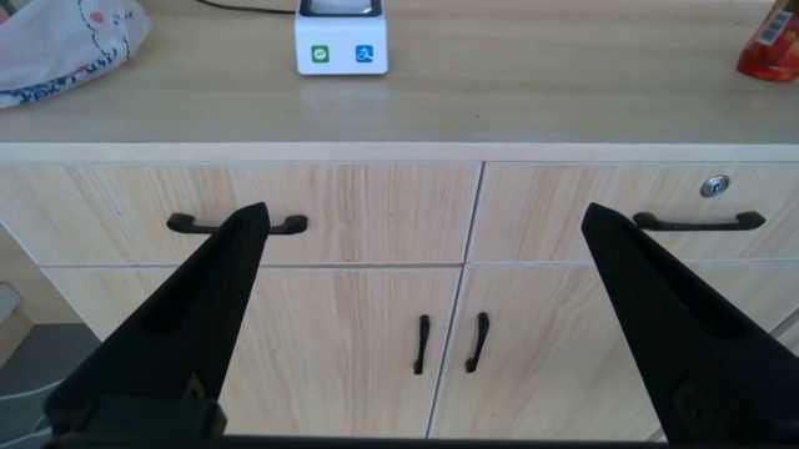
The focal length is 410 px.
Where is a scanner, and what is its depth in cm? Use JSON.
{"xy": [341, 38], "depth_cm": 40.4}
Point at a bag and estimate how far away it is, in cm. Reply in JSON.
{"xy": [63, 50], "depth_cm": 38.3}
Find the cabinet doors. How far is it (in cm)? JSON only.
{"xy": [375, 324], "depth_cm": 50.5}
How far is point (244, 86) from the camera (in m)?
0.407
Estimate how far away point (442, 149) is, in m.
0.340
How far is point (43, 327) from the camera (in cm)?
120.9
